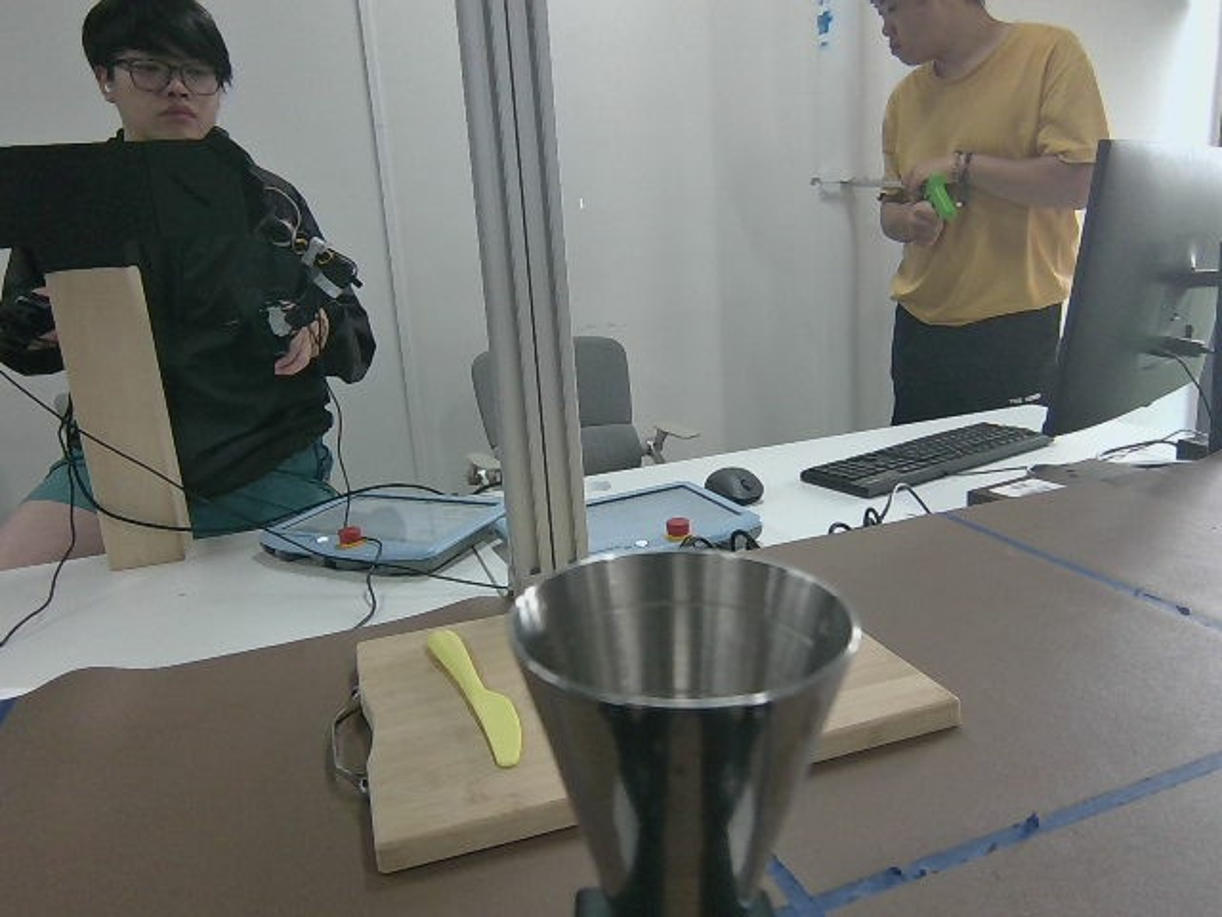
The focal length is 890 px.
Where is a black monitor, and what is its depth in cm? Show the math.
Position in the image: (1142, 300)
Edge pixels: (1122, 413), (1175, 145)
Apparent size = √((1175 - 1122)² + (413 - 145)²) = 273 px
Real size ≈ 31.0 cm
Depth = focal length · real size / apparent size = 890 · 31.0 / 273 = 101.1 cm
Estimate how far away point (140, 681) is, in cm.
63.7
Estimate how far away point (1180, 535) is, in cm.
77.5
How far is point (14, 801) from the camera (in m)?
0.50
